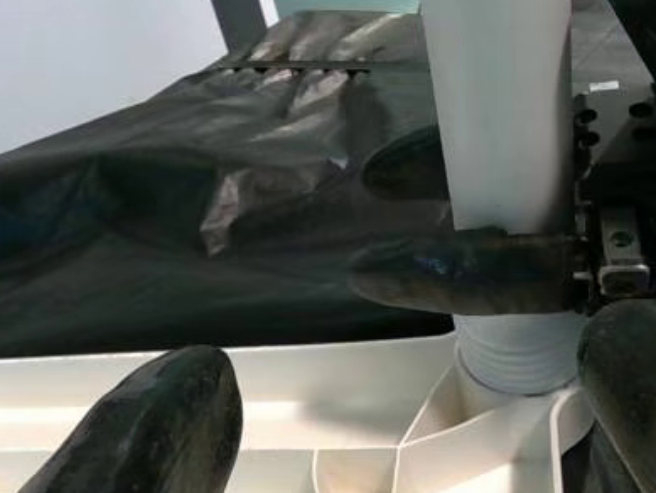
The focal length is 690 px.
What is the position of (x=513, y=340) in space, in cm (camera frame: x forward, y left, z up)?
(19.7, -5.4, -2.8)

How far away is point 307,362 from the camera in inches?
9.52

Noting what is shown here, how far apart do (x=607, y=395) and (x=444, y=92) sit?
11.3cm

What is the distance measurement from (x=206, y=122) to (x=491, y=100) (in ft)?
1.026

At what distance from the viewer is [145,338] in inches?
11.62

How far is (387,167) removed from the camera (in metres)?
0.255

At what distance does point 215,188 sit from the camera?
38.5 cm

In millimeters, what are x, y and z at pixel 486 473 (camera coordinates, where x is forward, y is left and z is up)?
(199, -47, -68)

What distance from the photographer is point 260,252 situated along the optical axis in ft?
1.093

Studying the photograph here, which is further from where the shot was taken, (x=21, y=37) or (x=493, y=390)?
(x=21, y=37)

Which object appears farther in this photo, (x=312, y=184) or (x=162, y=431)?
(x=312, y=184)

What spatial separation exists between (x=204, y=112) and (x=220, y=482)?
16.39 inches

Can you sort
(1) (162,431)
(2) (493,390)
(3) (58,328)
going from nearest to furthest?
1. (1) (162,431)
2. (2) (493,390)
3. (3) (58,328)

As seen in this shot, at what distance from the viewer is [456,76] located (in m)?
0.178

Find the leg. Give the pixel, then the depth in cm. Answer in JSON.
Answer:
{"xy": [489, 83], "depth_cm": 17.5}

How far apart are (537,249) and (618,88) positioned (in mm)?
54

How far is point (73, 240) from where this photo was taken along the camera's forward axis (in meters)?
0.372

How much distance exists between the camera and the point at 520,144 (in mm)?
181
